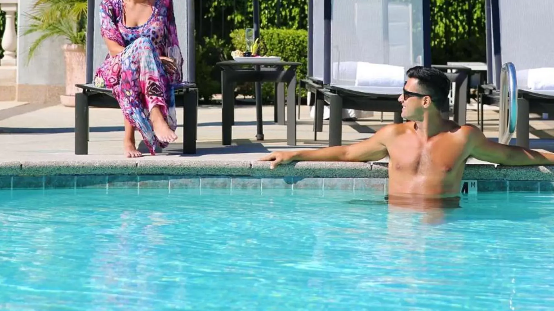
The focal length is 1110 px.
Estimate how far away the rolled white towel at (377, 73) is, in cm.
715.6
